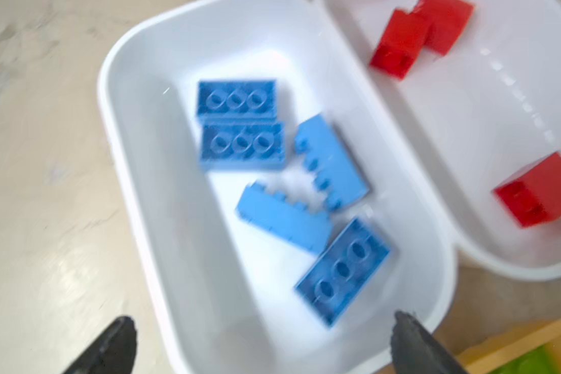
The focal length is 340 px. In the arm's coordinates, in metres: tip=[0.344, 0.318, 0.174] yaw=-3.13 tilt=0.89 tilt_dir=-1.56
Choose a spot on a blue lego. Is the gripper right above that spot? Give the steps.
Blue lego: pixel (301, 226)
Spot straight below the gripper: (260, 321)
Gap right in the image ~ 0.027 m
Gap up in the image ~ 0.054 m
Image right, in the arm's axes = (cos(yaw), sin(yaw)) = (cos(-3.13), sin(-3.13)) = (-1.000, -0.012)
Image up, in the arm's axes = (-sin(yaw), cos(yaw)) = (0.012, -1.000)
Move = gap right * image right + gap up * image up = 0.027 * (-1.000, -0.012) + 0.054 * (0.012, -1.000) = (-0.026, -0.054) m
Goal = tip + move = (0.344, 0.318) + (-0.026, -0.054) = (0.318, 0.264) m
Length of the move = sqrt((-0.026)**2 + (-0.054)**2) = 0.060 m
Lined up (within 0.02 m)? 0.060 >= 0.02, so no
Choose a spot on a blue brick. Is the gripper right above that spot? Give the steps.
Blue brick: pixel (348, 264)
Spot straight below the gripper: (260, 321)
Gap right in the image ~ 0.057 m
Gap up in the image ~ 0.032 m
Image right, in the arm's axes = (cos(yaw), sin(yaw)) = (cos(-3.13), sin(-3.13)) = (-1.000, -0.012)
Image up, in the arm's axes = (-sin(yaw), cos(yaw)) = (0.012, -1.000)
Move = gap right * image right + gap up * image up = 0.057 * (-1.000, -0.012) + 0.032 * (0.012, -1.000) = (-0.057, -0.033) m
Goal = tip + move = (0.344, 0.318) + (-0.057, -0.033) = (0.287, 0.285) m
Length of the move = sqrt((-0.057)**2 + (-0.033)**2) = 0.066 m
Lined up (within 0.02 m)? 0.066 >= 0.02, so no
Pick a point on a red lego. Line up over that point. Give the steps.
Red lego: pixel (544, 190)
Spot straight below the gripper: (260, 321)
Gap right in the image ~ 0.190 m
Gap up in the image ~ 0.075 m
Image right, in the arm's axes = (cos(yaw), sin(yaw)) = (cos(-3.13), sin(-3.13)) = (-1.000, -0.012)
Image up, in the arm's axes = (-sin(yaw), cos(yaw)) = (0.012, -1.000)
Move = gap right * image right + gap up * image up = 0.190 * (-1.000, -0.012) + 0.075 * (0.012, -1.000) = (-0.189, -0.077) m
Goal = tip + move = (0.344, 0.318) + (-0.189, -0.077) = (0.155, 0.241) m
Length of the move = sqrt((-0.189)**2 + (-0.077)**2) = 0.204 m
Lined up to begin with (within 0.02 m)? 0.204 >= 0.02, so no
